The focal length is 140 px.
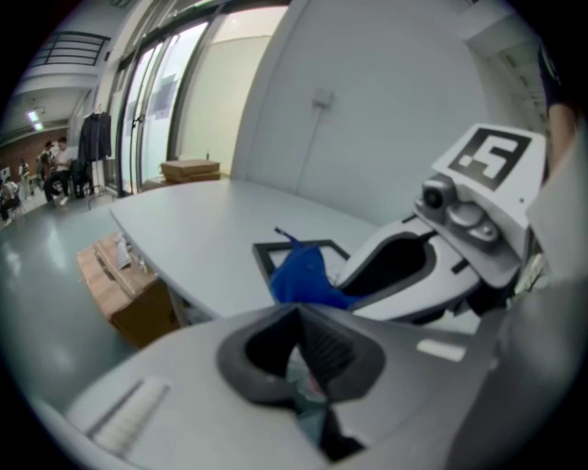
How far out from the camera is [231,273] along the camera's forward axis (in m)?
0.147

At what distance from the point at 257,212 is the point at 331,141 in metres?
0.516

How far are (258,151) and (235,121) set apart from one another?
0.604 metres

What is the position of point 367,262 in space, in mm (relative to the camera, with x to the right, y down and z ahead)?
(63, 24, 110)

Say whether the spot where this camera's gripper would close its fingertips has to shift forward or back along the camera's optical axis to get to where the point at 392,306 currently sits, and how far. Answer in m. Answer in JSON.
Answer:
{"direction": "back", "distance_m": 0.040}

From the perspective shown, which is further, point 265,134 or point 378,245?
point 265,134

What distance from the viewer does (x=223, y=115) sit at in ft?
2.791

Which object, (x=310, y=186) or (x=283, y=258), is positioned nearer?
(x=283, y=258)

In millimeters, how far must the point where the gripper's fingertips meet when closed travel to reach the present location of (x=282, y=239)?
146

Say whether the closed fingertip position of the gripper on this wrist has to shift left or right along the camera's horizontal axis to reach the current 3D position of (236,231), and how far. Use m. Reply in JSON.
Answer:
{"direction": "left", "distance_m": 0.108}

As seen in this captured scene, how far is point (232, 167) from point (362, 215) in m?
0.720

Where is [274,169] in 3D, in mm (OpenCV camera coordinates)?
(-103, -333, 658)

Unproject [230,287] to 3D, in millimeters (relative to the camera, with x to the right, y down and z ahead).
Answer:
(-66, 54, 129)

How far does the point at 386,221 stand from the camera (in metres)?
0.649

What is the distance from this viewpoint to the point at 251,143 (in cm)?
60.3

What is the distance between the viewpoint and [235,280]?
0.139 metres

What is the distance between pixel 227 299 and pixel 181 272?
2.51 inches

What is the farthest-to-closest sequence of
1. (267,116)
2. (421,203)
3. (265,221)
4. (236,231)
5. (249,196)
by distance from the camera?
(267,116)
(249,196)
(265,221)
(236,231)
(421,203)

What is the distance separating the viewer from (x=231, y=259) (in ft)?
0.548

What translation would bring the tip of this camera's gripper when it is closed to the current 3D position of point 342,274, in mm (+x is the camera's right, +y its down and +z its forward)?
(36, -17, 11)

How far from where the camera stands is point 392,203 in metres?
0.608

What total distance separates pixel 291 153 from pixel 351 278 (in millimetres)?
668

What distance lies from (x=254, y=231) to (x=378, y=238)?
19.7 cm

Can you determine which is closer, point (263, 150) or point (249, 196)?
point (249, 196)

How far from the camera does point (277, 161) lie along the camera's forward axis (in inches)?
25.16

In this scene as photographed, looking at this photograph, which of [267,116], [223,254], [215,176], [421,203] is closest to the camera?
[421,203]

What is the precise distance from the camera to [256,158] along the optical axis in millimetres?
647
